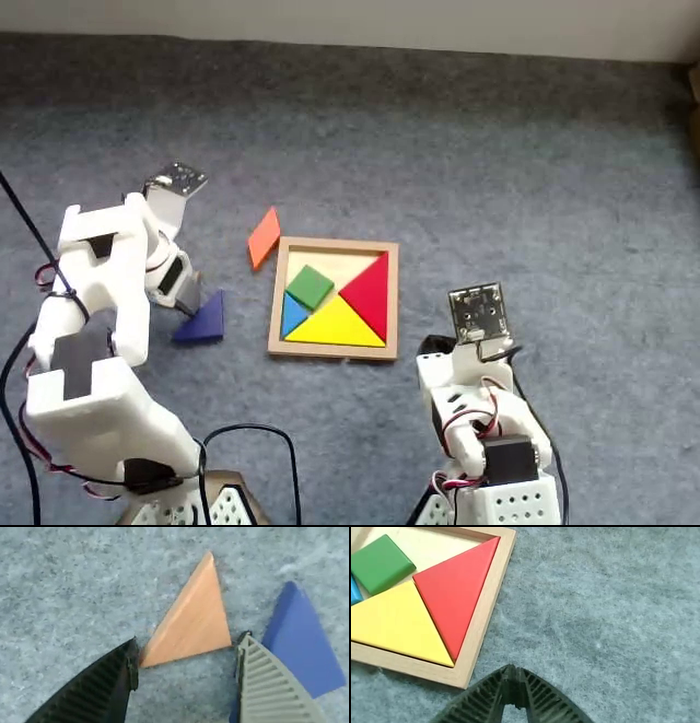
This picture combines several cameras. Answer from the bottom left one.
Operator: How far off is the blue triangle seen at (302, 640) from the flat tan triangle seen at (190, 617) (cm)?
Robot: The flat tan triangle seen at (190, 617) and the blue triangle seen at (302, 640) are 3.6 cm apart.
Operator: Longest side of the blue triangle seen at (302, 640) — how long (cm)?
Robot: Measured along its longest side, the blue triangle seen at (302, 640) is about 3.5 cm.
